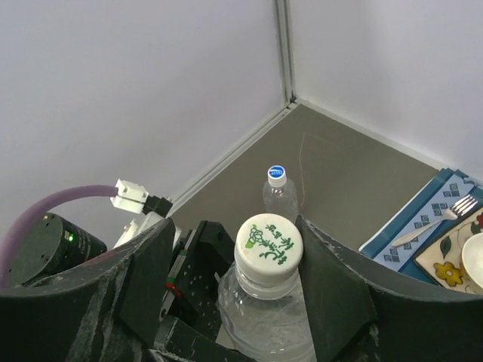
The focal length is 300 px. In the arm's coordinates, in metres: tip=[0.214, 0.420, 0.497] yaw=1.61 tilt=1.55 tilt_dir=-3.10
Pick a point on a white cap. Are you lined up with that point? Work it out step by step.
White cap: pixel (269, 246)
Going straight down, the gripper lands at: (288, 360)
Error right in the picture ~ 0.017 m (as if seen from straight overhead; perspective puts the point's pixel left of the landing spot)
Error up in the picture ~ -0.019 m (as if seen from straight overhead; perspective puts the point's pixel above the landing spot)
Picture right, in the arm's axes = (cos(yaw), sin(yaw)) = (cos(1.61), sin(1.61)) = (-0.039, 0.999)
Picture up, in the arm's axes = (-sin(yaw), cos(yaw)) = (-0.999, -0.039)
Move = error right * picture right + error up * picture up = 0.017 * (-0.039, 0.999) + (-0.019) * (-0.999, -0.039) = (0.018, 0.018) m
Goal = tip + move = (0.214, 0.420) + (0.018, 0.018) = (0.232, 0.438) m
Distance to move = sqrt(0.018**2 + 0.018**2) = 0.025 m
Lined up (within 0.02 m)? 0.025 >= 0.02, so no
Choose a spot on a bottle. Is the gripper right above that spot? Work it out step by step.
Bottle: pixel (281, 201)
Going straight down, the gripper lands at: (288, 360)
Error right in the picture ~ 0.019 m (as if seen from straight overhead; perspective puts the point's pixel left of the landing spot)
Error up in the picture ~ 0.231 m
Picture right, in the arm's axes = (cos(yaw), sin(yaw)) = (cos(1.61), sin(1.61)) = (-0.039, 0.999)
Picture up, in the arm's axes = (-sin(yaw), cos(yaw)) = (-0.999, -0.039)
Move = error right * picture right + error up * picture up = 0.019 * (-0.039, 0.999) + 0.231 * (-0.999, -0.039) = (-0.232, 0.010) m
Goal = tip + move = (0.214, 0.420) + (-0.232, 0.010) = (-0.018, 0.430) m
Distance to move = sqrt((-0.232)**2 + 0.010**2) = 0.232 m
Lined up (within 0.02 m)? 0.232 >= 0.02, so no
